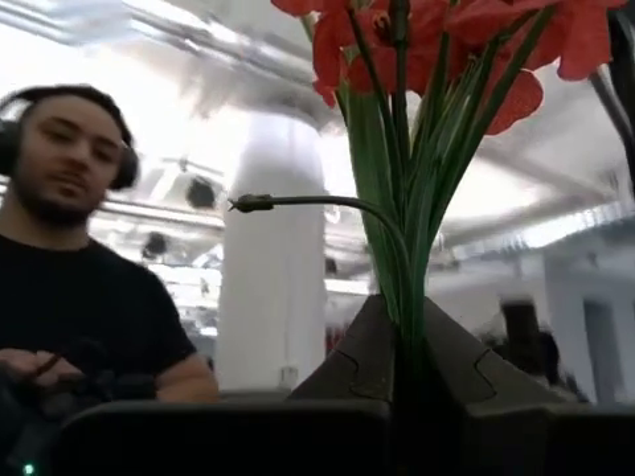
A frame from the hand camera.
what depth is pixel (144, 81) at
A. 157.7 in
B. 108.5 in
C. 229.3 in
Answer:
B
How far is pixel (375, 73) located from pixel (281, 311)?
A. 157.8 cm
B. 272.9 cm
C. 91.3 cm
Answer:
B
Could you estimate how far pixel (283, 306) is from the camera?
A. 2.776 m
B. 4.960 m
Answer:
A
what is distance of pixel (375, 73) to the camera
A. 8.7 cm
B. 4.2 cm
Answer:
A
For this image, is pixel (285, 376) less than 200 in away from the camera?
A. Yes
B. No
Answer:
A
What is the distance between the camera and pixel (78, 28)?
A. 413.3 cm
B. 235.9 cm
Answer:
B
